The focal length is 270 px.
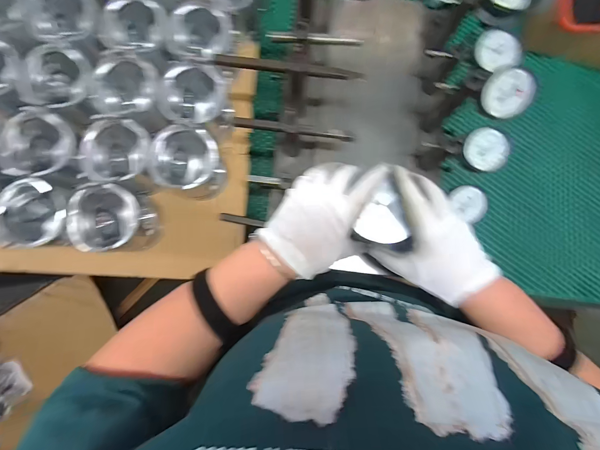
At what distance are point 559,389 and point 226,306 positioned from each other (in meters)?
0.252

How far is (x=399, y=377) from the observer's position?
0.528ft

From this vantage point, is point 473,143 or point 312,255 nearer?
point 312,255

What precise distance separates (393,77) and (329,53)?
0.106 metres

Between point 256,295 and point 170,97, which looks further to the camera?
point 170,97

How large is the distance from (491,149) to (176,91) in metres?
0.410

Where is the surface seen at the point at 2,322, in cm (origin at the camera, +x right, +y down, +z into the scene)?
(-117.1, 38.3, 105.9)

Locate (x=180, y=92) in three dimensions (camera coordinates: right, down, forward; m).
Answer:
(-0.161, -0.179, 0.362)

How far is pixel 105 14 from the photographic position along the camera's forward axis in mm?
366

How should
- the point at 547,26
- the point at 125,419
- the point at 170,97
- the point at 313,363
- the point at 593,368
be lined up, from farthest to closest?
1. the point at 547,26
2. the point at 170,97
3. the point at 593,368
4. the point at 125,419
5. the point at 313,363

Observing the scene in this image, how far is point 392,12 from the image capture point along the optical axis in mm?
441

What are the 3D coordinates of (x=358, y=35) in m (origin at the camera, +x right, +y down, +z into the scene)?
(0.091, -0.293, 0.416)

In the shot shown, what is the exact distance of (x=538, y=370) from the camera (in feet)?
0.580

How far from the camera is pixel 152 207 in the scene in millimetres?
383

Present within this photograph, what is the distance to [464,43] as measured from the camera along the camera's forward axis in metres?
0.376

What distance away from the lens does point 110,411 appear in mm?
193

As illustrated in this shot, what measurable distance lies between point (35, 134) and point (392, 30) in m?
0.537

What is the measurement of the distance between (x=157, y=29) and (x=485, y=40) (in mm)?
428

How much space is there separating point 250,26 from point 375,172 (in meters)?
0.351

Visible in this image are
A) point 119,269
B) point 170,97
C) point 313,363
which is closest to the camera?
point 313,363

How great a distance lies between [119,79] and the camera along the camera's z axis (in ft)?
1.217

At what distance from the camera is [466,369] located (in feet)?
0.564

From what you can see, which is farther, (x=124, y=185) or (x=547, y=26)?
(x=547, y=26)
